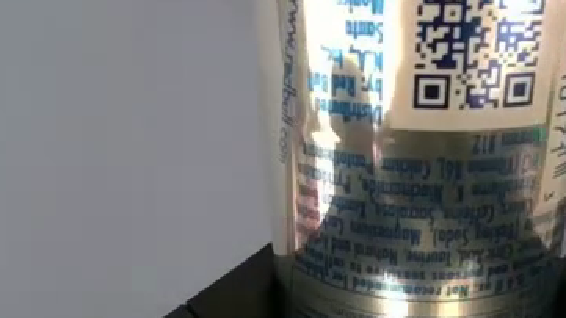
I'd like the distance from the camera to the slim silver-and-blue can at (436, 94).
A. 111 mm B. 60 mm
B. 60 mm
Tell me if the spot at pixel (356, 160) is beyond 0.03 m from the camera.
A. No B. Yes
B. Yes
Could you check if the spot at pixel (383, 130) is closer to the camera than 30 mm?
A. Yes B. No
B. No
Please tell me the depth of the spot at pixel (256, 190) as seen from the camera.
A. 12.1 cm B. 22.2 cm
B. 22.2 cm
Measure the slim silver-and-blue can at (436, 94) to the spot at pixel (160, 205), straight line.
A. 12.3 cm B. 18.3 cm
B. 18.3 cm
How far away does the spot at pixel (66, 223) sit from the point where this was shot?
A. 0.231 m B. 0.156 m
A. 0.231 m
